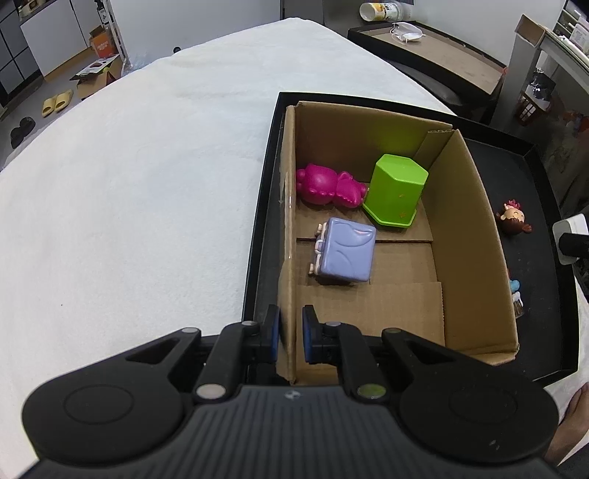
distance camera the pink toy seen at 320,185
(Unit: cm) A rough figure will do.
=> 24
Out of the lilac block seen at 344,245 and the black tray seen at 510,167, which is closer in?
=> lilac block
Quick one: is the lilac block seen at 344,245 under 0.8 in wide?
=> no
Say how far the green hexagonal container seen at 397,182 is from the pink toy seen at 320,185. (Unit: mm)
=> 68
